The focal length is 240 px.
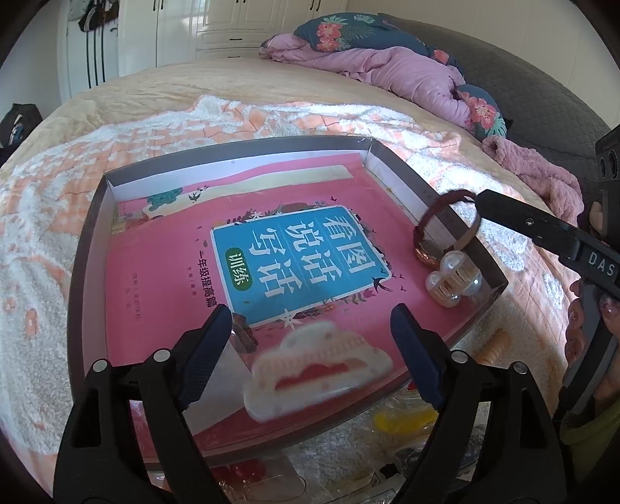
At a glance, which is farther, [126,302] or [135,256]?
[135,256]

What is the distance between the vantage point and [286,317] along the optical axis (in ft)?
0.474

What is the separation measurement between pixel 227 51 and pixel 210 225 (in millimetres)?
2549

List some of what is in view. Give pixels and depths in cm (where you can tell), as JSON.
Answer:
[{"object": "pink book", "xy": [174, 272], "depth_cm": 14.9}, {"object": "tray", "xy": [86, 249]}]

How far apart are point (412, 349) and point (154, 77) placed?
1.172 meters

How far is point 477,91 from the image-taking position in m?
0.642

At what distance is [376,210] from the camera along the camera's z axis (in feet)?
0.763

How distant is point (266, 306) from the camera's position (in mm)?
147

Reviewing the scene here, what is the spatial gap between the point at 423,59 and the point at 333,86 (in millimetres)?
501

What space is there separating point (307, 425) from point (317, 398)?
0.060 ft

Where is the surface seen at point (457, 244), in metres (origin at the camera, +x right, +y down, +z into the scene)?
(0.129, -0.003, 0.180)

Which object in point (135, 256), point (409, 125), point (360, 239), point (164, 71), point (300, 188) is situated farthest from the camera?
point (164, 71)

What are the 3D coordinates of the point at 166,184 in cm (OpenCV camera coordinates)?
(-13.9, -6.1, 19.6)

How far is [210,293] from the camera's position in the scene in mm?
145

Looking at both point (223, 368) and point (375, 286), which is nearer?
point (223, 368)

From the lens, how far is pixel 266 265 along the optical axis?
0.164 metres

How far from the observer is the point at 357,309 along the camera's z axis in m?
0.158

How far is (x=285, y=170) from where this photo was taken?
243 mm
